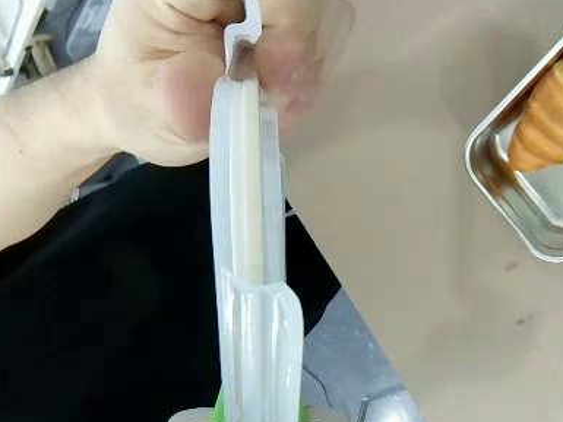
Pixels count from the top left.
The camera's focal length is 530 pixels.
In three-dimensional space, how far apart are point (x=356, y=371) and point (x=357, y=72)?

151.3 centimeters

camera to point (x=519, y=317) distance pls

47.4 centimeters

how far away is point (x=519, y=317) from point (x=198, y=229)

39.2 centimeters

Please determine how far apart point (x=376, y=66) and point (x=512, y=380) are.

34.6 centimeters

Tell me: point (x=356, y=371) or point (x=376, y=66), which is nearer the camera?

point (x=376, y=66)

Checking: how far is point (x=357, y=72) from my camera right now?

49.8 centimeters

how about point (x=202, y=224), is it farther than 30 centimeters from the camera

yes

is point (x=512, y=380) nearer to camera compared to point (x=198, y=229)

yes

